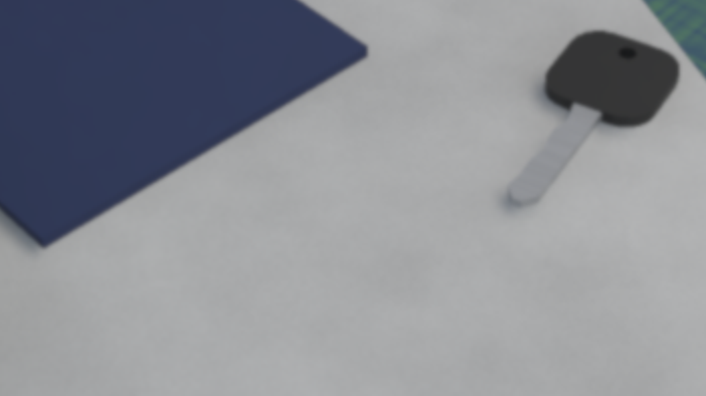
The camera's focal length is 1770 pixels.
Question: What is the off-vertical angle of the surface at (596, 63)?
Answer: 90°

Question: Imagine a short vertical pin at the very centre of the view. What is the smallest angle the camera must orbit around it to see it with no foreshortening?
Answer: 44°

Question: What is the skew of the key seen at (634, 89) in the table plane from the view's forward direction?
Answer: 32°

